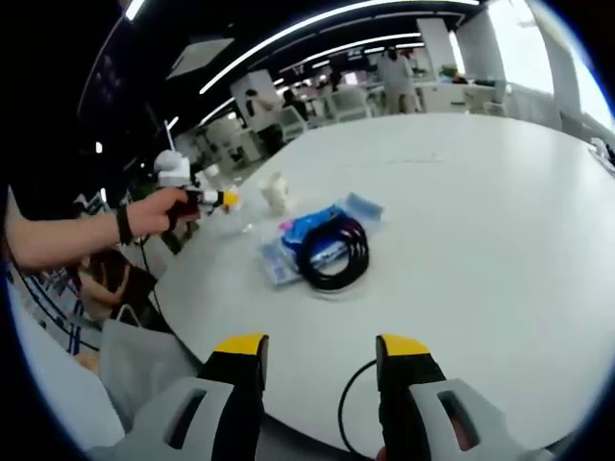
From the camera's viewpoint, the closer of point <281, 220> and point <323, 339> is point <323, 339>.
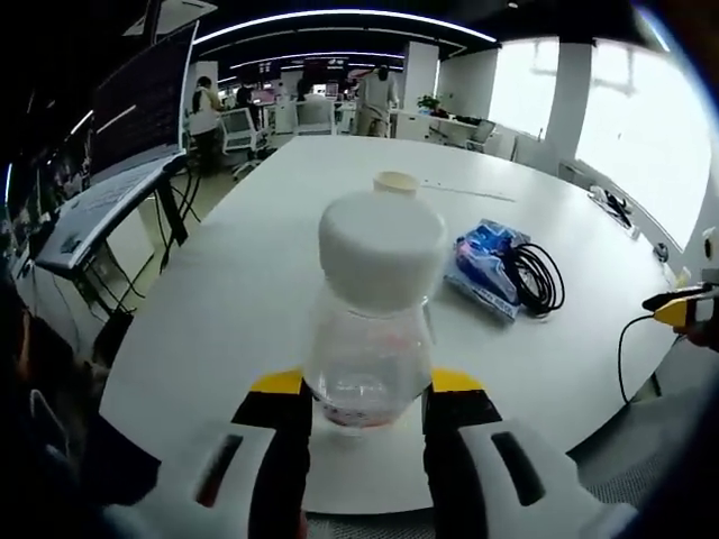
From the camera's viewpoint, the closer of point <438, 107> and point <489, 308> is point <489, 308>.
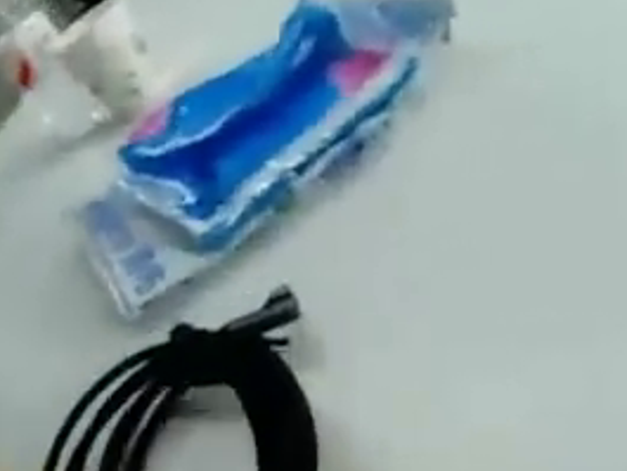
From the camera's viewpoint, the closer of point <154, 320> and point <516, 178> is point <516, 178>.
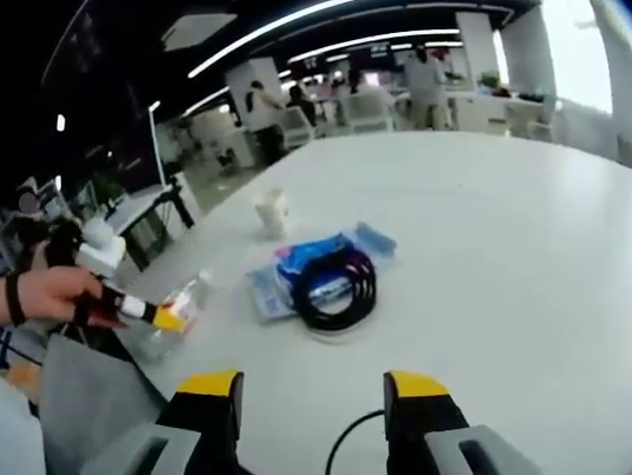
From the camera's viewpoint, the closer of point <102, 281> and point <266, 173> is point <102, 281>.
